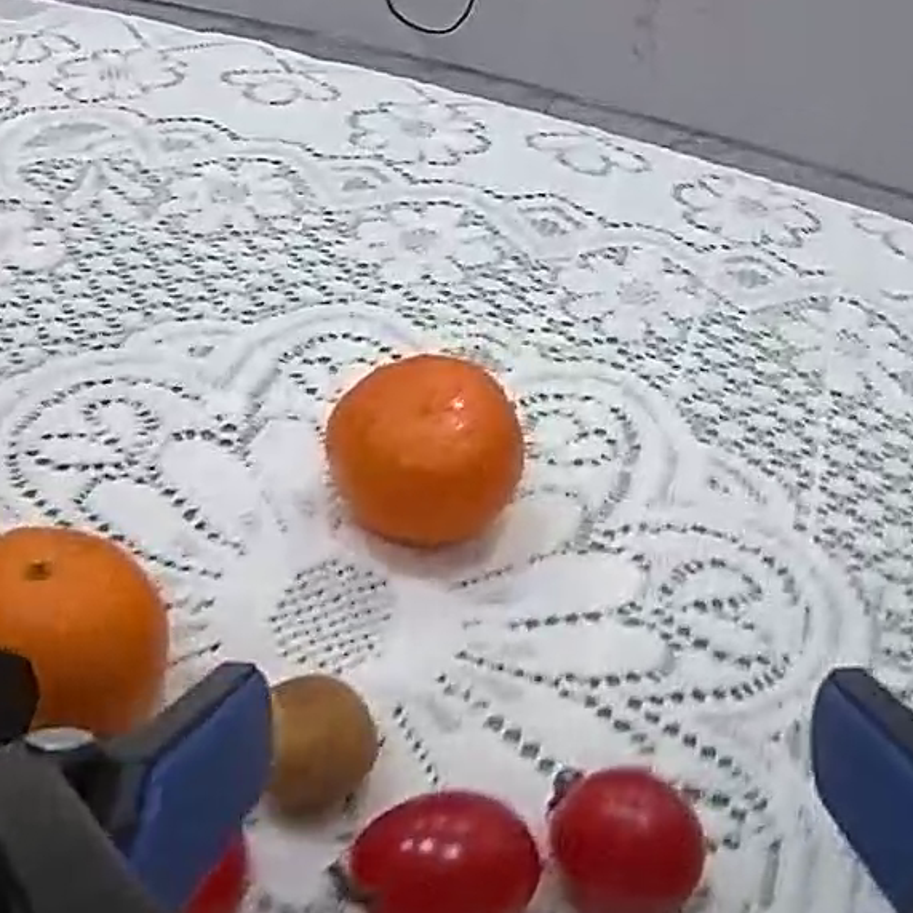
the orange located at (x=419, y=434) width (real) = 4.6 cm.
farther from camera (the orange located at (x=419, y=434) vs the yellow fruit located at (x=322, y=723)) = The orange.
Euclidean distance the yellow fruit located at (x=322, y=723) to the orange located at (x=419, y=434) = 7.8 cm.
